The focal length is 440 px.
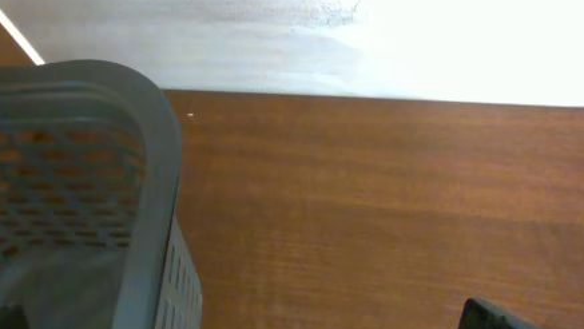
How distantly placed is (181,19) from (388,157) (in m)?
0.29

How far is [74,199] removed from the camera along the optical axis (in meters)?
0.37

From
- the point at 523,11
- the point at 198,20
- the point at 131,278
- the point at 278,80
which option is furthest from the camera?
the point at 278,80

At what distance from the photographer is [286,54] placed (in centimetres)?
52.2

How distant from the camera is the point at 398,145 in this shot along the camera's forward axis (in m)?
0.54

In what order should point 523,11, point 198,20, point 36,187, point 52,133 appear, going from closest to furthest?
point 52,133
point 36,187
point 523,11
point 198,20

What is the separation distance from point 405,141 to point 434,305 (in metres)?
0.19

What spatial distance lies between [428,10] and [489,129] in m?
0.18

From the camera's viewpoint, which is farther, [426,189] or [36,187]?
[426,189]

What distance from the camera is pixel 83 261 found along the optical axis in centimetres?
47.3

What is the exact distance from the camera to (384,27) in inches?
18.65

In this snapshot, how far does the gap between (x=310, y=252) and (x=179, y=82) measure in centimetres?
29.6

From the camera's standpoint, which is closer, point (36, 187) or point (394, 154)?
point (36, 187)

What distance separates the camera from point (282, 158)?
21.01 inches

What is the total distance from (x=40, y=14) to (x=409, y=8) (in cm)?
43.0

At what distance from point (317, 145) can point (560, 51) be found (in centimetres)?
27.2

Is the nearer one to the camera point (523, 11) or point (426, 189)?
point (523, 11)

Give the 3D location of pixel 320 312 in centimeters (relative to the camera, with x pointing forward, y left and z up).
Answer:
(44.3, -2.7, -15.0)

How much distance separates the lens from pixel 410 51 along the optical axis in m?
0.50

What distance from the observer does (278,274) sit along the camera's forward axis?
0.46 m

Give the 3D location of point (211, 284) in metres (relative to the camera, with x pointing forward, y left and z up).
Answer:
(0.461, 0.087, -0.129)

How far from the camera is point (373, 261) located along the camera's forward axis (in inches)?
18.40

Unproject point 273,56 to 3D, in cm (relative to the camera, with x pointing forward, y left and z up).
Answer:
(52.9, 2.4, 13.0)
